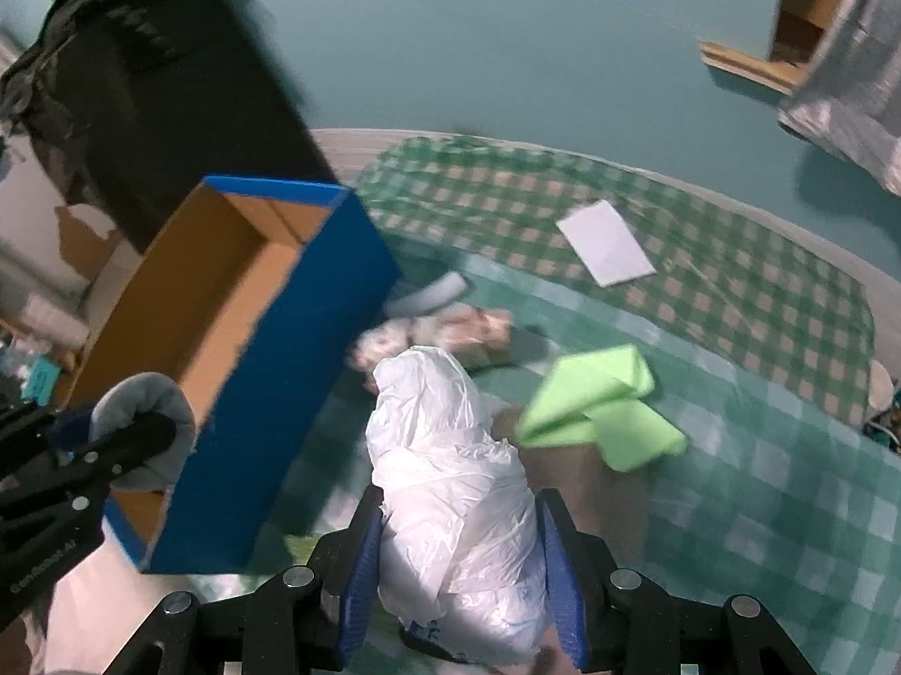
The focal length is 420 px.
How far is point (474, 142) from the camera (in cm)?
82.7
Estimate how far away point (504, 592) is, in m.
0.092
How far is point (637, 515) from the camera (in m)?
0.229
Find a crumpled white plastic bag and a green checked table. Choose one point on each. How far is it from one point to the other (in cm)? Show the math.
Crumpled white plastic bag: pixel (452, 492), depth ≈ 9.9 cm
Green checked table: pixel (784, 499), depth ≈ 23.3 cm
Offset in the image plane ≈ 24.5 cm
Depth offset = 23.3 - 9.9 = 13.4 cm
Straight-line distance = sqrt(offset in the image plane^2 + depth offset^2) = sqrt(24.5^2 + 13.4^2) = 27.9 cm
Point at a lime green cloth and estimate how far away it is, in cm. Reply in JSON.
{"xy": [601, 404], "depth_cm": 25.2}
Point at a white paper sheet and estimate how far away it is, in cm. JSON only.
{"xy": [605, 244], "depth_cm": 69.9}
